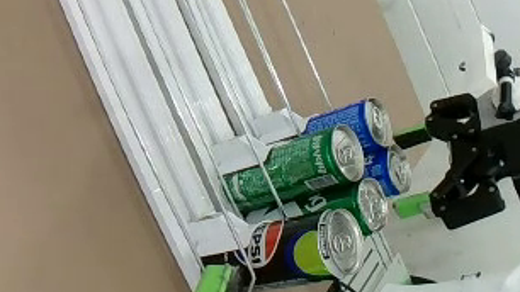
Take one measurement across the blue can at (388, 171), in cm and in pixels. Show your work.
Physical span ~ 4.8 cm
Edge pixels: (382, 150), (395, 196)
Apparent span = sqrt((395 - 382)**2 + (196 - 150)**2) = 48 px
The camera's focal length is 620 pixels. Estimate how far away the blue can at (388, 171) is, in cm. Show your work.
Distance = focal length * physical span / apparent span = 620 * 4.8 / 48 = 62.0 cm
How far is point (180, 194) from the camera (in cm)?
52.9
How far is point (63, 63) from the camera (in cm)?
47.2
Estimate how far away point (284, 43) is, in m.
0.775
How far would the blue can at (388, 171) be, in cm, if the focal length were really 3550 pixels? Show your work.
Distance = focal length * physical span / apparent span = 3550 * 4.8 / 48 = 355.0 cm
